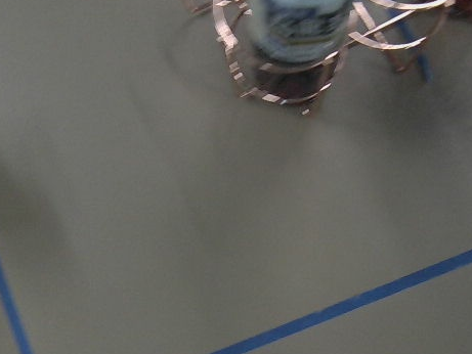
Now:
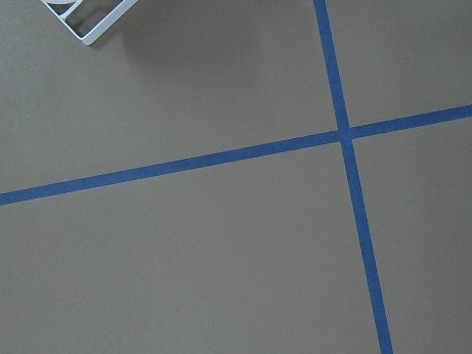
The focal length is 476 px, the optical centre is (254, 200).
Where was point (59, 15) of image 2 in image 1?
out of view
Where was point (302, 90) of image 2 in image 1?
out of view
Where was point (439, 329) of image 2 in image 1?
out of view
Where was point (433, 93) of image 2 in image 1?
out of view
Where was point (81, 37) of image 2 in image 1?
out of view
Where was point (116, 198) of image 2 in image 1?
out of view
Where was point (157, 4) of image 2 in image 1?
out of view
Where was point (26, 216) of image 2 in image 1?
out of view
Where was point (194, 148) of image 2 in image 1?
out of view
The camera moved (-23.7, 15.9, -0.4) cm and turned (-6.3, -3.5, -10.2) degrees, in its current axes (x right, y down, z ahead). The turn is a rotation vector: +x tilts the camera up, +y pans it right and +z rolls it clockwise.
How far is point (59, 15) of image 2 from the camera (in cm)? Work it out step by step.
Same point in image 1: out of view, so can't triangulate
Estimated depth ≈ 40.8 cm
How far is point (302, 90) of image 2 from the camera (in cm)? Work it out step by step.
Same point in image 1: out of view, so can't triangulate
Estimated depth ≈ 40.5 cm
